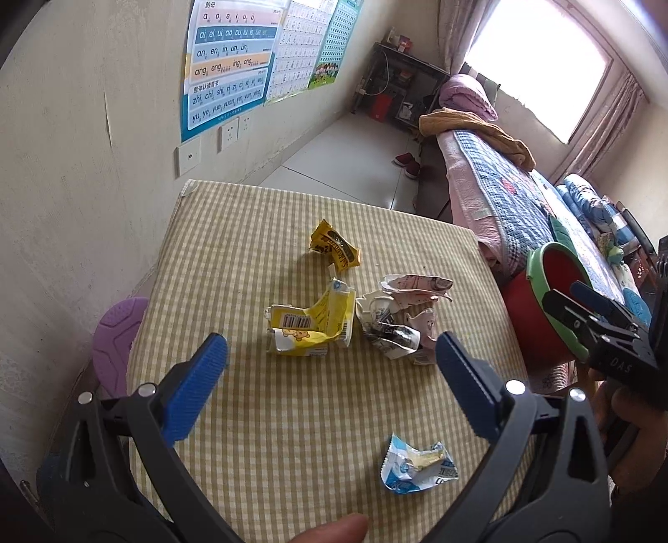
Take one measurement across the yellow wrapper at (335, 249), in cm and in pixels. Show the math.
Physical span: about 6.6 cm
Opposite edges: (314, 231), (354, 266)
Span in pixels = sqrt((354 - 314)^2 + (266 - 231)^2) = 53 px
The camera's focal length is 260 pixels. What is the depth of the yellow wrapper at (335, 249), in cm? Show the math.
Depth = focal length * physical span / span in pixels = 260 * 6.6 / 53 = 32.4 cm
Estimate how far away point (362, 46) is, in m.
1.336
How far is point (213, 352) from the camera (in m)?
0.094
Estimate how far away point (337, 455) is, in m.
0.193
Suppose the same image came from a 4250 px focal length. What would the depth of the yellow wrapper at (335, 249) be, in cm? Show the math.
Depth = focal length * physical span / span in pixels = 4250 * 6.6 / 53 = 529.2 cm
